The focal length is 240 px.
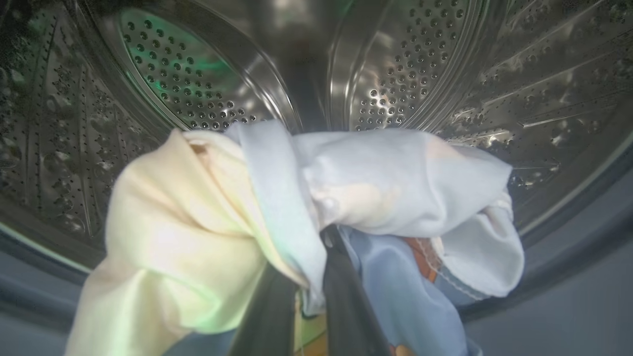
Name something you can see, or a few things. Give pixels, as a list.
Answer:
- steel perforated drum (188, 84)

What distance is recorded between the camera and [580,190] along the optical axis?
216mm
